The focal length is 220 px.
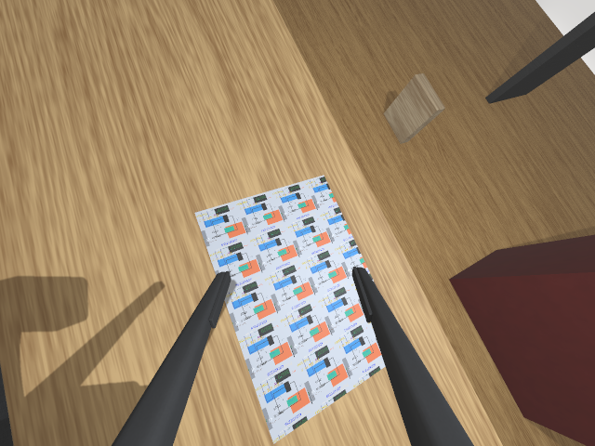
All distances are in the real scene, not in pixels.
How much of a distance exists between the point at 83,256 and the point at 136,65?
0.988 ft

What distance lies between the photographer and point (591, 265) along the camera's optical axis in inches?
32.66

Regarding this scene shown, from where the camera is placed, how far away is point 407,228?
4.483 ft

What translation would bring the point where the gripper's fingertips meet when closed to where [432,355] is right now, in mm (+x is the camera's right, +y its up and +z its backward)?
(206, -165, -183)

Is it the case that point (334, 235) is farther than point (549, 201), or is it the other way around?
point (549, 201)

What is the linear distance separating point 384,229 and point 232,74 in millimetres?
375

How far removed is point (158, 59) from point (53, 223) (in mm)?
293

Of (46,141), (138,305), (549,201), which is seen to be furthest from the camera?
(549,201)

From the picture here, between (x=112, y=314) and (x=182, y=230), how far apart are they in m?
0.118

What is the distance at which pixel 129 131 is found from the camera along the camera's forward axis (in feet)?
1.038

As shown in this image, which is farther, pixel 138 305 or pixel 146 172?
pixel 146 172

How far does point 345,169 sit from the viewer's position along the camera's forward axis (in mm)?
388

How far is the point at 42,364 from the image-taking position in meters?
0.227

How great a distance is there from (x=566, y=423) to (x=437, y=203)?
1.187m

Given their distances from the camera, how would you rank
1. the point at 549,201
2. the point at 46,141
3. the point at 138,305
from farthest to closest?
the point at 549,201 → the point at 46,141 → the point at 138,305

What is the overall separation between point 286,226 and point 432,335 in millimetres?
280

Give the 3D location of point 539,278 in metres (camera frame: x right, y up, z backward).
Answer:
(1.018, -0.232, -0.928)

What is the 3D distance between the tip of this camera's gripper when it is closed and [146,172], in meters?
0.279

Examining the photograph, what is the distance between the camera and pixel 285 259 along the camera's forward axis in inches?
12.51

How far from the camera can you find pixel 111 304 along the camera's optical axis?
0.837ft

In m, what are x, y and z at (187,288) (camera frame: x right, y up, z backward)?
(-0.139, -0.083, -0.278)

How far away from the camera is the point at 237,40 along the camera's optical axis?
412mm

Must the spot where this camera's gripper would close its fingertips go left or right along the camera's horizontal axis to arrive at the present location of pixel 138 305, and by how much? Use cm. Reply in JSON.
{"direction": "left", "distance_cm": 18.4}

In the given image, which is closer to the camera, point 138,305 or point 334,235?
point 138,305

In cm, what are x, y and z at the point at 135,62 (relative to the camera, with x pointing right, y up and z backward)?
(-25.6, 25.3, -34.9)

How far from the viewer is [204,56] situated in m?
0.384

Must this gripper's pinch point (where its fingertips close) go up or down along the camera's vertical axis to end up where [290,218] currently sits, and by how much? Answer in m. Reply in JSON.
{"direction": "up", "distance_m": 0.040}
